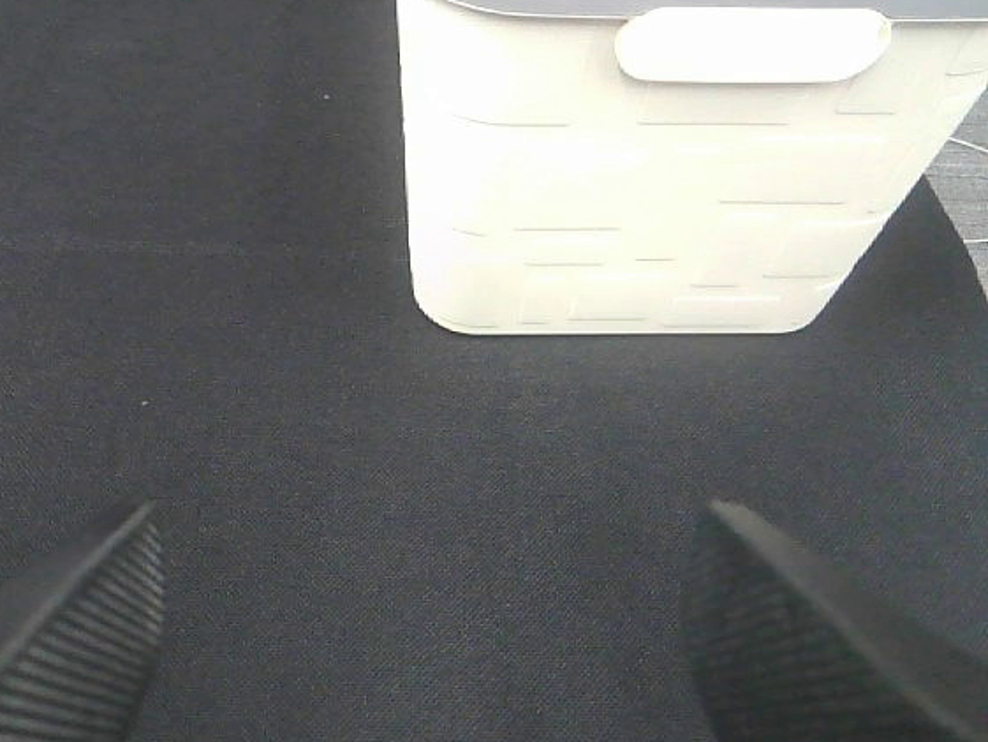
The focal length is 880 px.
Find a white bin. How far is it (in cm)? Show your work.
Location: (664, 140)
Endpoints: (405, 139), (944, 139)
Size in pixels = 944 - 405 = 539 px
True size: about 20.8 cm
Depth = focal length * true size / size in pixels = 880 * 20.8 / 539 = 34.0 cm
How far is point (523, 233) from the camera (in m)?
0.379
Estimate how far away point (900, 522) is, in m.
0.402
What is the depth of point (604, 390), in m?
0.440
